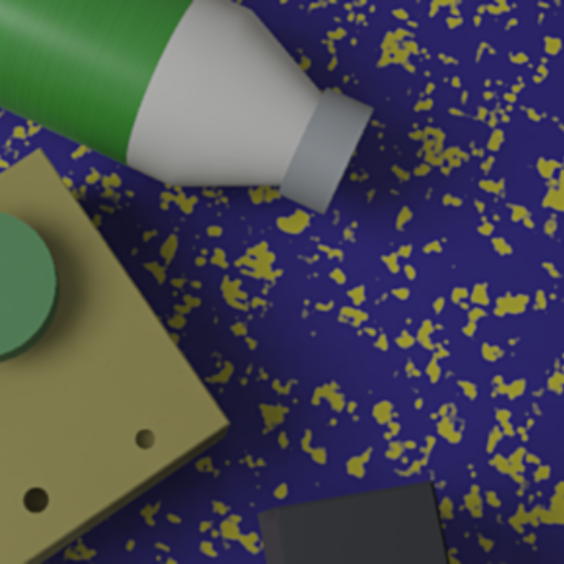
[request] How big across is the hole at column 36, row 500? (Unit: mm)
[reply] About 6 mm.
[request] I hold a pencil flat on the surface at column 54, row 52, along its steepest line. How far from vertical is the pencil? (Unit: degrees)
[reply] About 59°.
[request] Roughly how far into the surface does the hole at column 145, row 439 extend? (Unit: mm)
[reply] About 3 mm.
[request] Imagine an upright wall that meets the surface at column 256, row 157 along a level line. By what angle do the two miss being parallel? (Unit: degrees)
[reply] About 36°.
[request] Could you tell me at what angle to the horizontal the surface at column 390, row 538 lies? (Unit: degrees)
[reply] About 0°.
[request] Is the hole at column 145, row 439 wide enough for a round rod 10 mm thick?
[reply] No.
